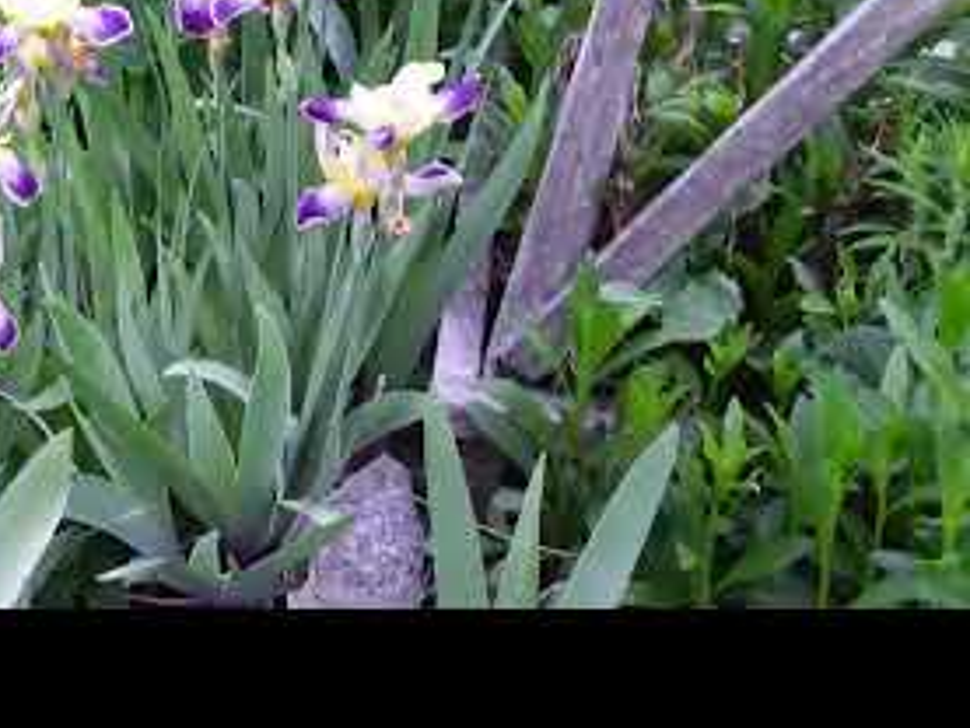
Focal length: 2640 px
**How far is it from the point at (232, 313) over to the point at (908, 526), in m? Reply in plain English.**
My estimate is 0.48m.

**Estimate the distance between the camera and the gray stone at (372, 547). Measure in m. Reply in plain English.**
That's 1.79m.

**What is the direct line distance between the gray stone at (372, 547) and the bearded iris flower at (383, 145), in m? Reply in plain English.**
roughly 0.31m

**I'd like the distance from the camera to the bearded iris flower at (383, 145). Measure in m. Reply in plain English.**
Approximately 1.65m.

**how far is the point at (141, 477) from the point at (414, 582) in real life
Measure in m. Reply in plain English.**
Around 0.21m, point to point.

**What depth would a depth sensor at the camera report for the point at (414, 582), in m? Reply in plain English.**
Roughly 1.80m from the viewpoint.

